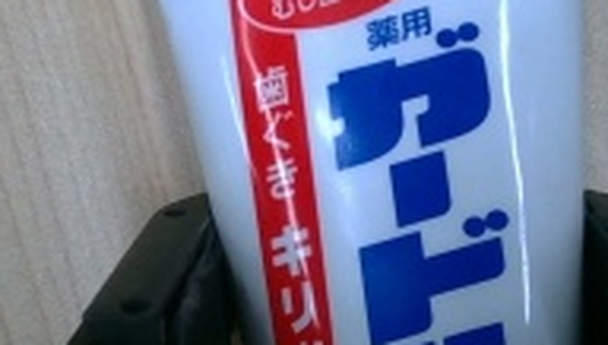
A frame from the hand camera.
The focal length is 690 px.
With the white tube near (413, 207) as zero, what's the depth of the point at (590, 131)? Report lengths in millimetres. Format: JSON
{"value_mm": 34}
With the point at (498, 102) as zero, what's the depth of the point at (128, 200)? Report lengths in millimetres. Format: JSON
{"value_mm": 35}
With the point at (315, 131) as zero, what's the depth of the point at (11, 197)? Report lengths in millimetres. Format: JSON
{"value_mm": 35}
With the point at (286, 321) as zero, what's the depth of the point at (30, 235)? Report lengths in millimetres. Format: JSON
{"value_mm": 33}
